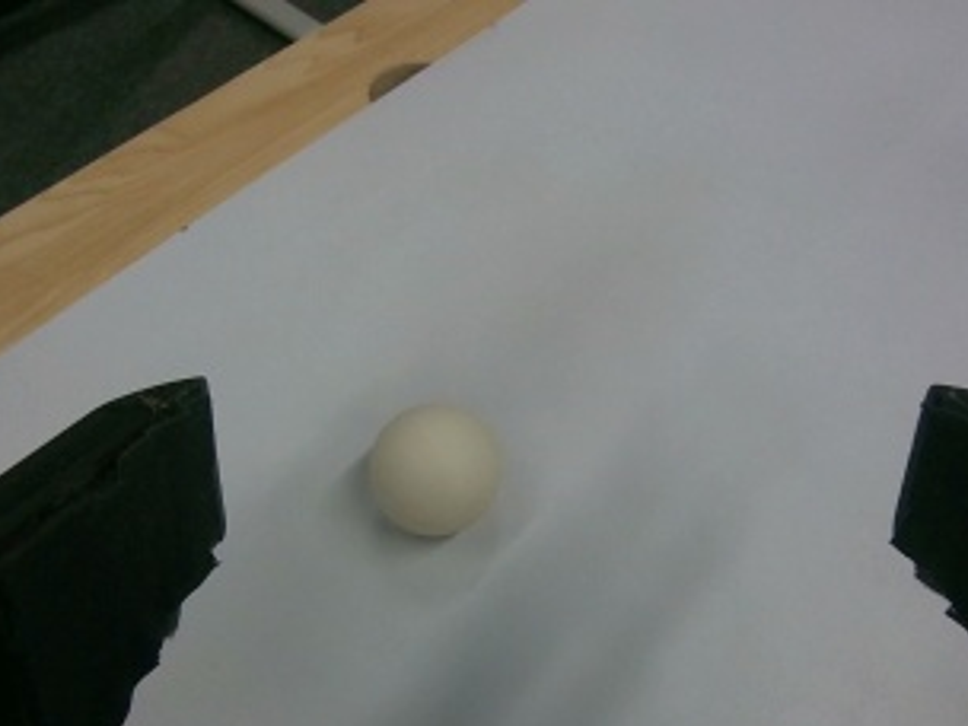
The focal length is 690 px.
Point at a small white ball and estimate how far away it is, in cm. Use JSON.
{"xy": [434, 463], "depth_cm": 19.9}
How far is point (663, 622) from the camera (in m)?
0.21
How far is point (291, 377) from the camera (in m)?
0.26
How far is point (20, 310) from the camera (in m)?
0.30
